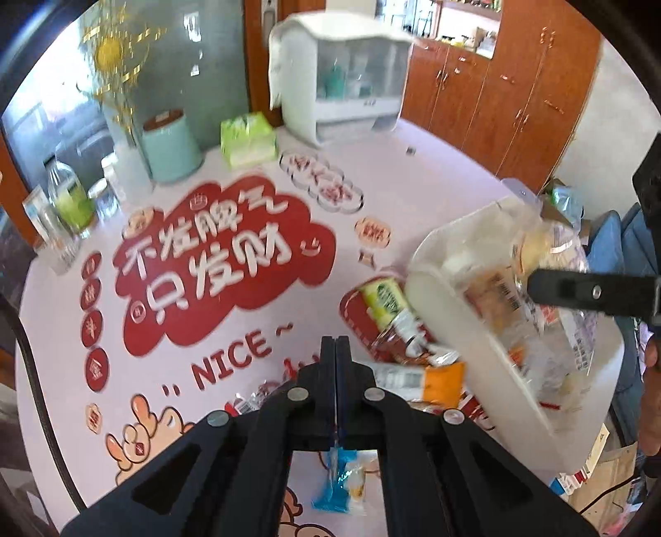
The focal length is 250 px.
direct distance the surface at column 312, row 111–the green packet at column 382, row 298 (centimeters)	36.2
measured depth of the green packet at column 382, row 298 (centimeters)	27.7
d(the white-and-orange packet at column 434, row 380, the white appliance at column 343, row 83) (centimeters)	50.6
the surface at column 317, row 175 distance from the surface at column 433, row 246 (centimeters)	26.1
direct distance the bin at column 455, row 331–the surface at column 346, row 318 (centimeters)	11.8
